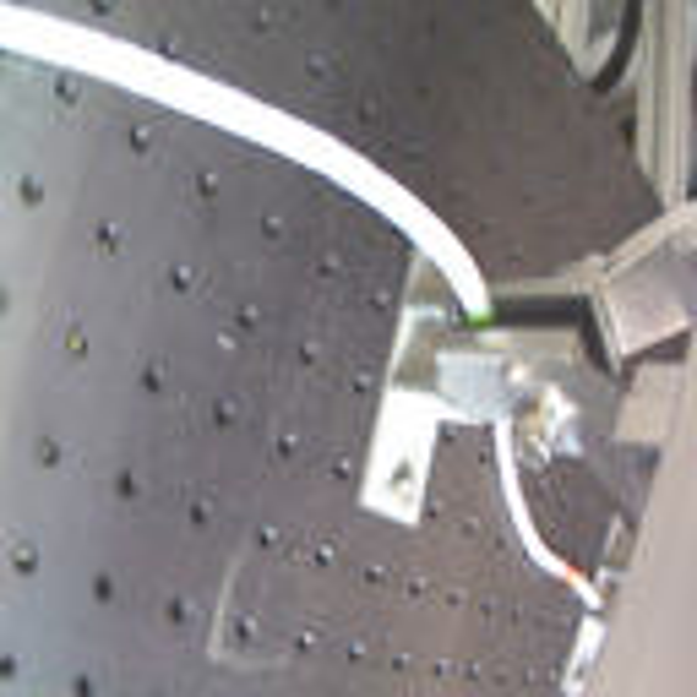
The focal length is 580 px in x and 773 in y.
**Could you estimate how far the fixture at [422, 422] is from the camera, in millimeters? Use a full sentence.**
From the lens, the fixture at [422, 422] is about 227 millimeters away.

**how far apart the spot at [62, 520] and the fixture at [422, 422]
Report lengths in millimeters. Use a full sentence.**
Measured in 3D, the distance from the spot at [62, 520] to the fixture at [422, 422] is 136 millimeters.

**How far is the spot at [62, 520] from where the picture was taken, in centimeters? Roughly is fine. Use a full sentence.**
In camera coordinates, the spot at [62, 520] has a depth of 15 centimeters.

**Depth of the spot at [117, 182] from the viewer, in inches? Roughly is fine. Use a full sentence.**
Relative to the camera, the spot at [117, 182] sits at a depth of 6 inches.

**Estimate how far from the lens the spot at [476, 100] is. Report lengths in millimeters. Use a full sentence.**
The depth of the spot at [476, 100] is 253 millimeters.

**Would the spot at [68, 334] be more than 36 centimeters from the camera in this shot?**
no

